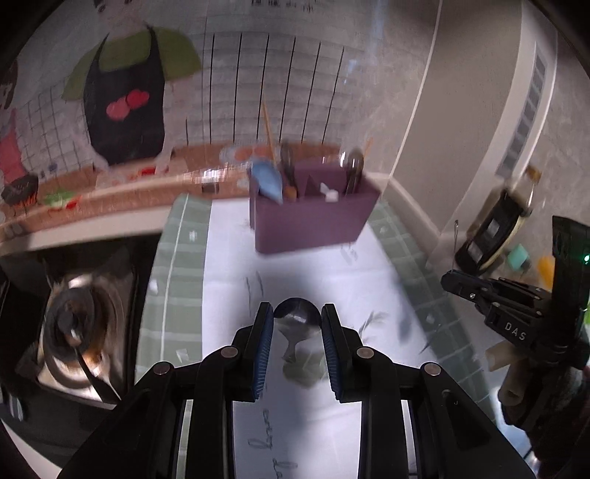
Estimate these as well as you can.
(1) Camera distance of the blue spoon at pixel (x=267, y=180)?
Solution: about 12.2 inches
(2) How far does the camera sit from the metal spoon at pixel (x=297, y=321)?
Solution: about 5.0 inches
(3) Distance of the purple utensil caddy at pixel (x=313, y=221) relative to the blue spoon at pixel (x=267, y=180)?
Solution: about 3.5 inches
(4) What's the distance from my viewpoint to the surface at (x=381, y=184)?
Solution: about 18.9 inches
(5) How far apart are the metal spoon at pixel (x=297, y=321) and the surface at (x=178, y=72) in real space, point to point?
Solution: about 14.7 inches
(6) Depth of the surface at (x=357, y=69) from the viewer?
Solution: about 11.3 inches
